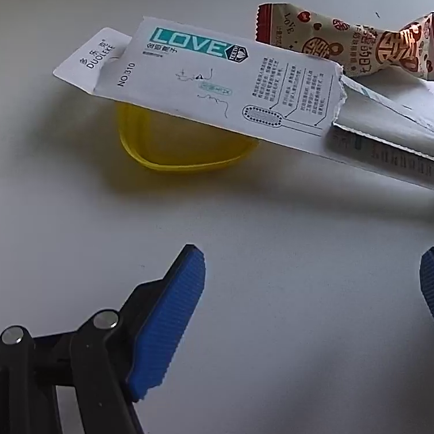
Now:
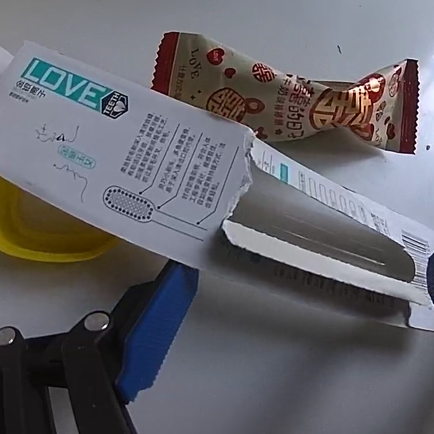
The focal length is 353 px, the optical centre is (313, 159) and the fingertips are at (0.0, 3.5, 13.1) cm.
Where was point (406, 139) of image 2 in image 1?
out of view
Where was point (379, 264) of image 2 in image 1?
out of view
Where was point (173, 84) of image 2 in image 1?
[273, 39]
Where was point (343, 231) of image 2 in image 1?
[413, 127]
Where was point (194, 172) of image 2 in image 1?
[306, 93]
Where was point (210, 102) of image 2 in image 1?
[305, 49]
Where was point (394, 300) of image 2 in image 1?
out of view
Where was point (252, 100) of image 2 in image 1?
[334, 45]
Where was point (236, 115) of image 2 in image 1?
[324, 56]
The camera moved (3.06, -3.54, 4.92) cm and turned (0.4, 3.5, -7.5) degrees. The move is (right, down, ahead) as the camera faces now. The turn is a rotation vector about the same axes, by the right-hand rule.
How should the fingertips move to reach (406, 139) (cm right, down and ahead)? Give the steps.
Same point in image 1: out of view, so can't triangulate
Depth ≈ 17.4 cm
Right of the camera = (x - centre x) × depth / focal length = (406 - 313) × 17.4 / 353 = 4.6 cm
Down from the camera = (y - centre y) × depth / focal length = (139 - 159) × 17.4 / 353 = -1.0 cm
From the fingertips = (right, down, depth) - fingertips = (4.6, -1.0, 17.4) - (0.0, 3.5, 13.1) = (4.6, -4.5, 4.3) cm
Would closing now pinch that exact spot? no
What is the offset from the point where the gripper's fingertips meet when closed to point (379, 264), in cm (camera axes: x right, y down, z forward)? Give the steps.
Same point in image 1: out of view, so can't triangulate
Depth ≈ 13.2 cm
Right of the camera ≈ 2.6 cm
Down from the camera ≈ 4.1 cm
From the fingertips = (right, down, depth) - fingertips = (2.6, 4.1, 13.2) - (0.0, 3.5, 13.1) = (2.6, 0.6, 0.1) cm
Would closing now pinch that exact spot? maybe
